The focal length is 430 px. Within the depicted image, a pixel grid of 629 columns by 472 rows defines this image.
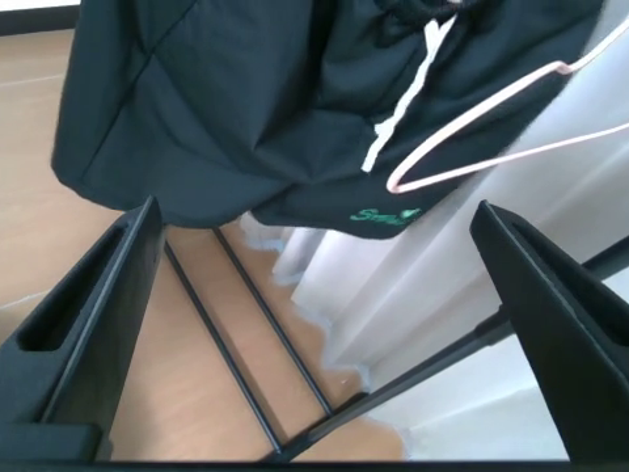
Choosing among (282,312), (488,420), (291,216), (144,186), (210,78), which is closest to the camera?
(210,78)

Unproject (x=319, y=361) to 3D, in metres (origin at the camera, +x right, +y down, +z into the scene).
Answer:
(0.012, 0.360, 1.216)

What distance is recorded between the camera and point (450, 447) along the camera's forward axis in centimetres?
97.8

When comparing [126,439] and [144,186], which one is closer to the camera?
[144,186]

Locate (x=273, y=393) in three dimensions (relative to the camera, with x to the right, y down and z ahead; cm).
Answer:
(-11.1, 42.3, 112.2)

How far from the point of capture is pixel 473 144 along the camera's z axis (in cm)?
55.7

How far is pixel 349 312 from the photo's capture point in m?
1.10

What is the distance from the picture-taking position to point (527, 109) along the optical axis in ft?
1.67

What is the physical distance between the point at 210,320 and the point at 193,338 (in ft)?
0.23

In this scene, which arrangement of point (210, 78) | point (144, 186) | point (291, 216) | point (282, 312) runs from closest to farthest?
1. point (210, 78)
2. point (144, 186)
3. point (291, 216)
4. point (282, 312)

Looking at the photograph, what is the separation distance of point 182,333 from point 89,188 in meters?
0.71

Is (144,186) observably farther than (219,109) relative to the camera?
Yes

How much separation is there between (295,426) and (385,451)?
260mm

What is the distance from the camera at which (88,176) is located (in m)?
0.50

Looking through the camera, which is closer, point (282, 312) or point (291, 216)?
point (291, 216)

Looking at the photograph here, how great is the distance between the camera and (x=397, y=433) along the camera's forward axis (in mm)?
1174

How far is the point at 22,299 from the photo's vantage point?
3.404 feet

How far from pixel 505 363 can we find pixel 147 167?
656 mm

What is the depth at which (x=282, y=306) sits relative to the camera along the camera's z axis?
1.27 metres

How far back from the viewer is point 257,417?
1.08 m

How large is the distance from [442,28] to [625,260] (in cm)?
24.6

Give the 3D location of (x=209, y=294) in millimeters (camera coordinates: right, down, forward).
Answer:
(-310, 171, 1221)

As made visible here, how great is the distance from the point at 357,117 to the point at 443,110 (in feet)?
0.32
